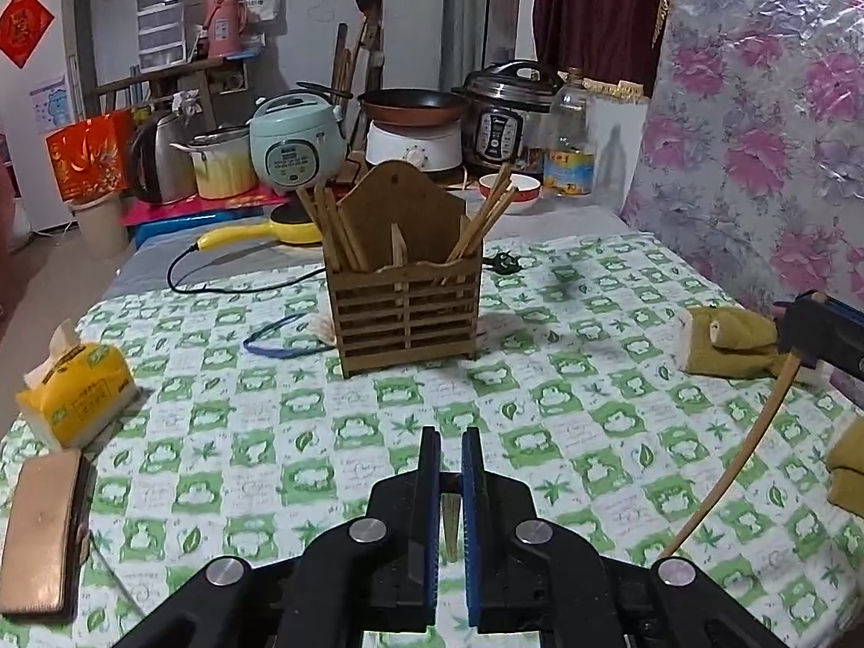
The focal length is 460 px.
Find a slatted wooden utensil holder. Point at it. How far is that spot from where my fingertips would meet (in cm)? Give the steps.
Where the fingertips would meet: at (450, 445), depth ≈ 13.1 cm
Slatted wooden utensil holder: at (405, 311), depth ≈ 43.2 cm
Ahead = object depth - fingertip depth = 43.2 - 13.1 = 30.1 cm
Right of the fingertips ≈ -4.3 cm
Down from the fingertips ≈ -4.8 cm
Straight-line distance = √(ahead² + right² + down²) = √(30.1² + (-4.3)² + (-4.8)²) = 30.8 cm
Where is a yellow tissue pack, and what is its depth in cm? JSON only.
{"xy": [85, 389], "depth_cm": 33.2}
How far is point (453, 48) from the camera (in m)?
2.088
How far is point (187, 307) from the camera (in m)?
0.559
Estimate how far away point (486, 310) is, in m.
0.557
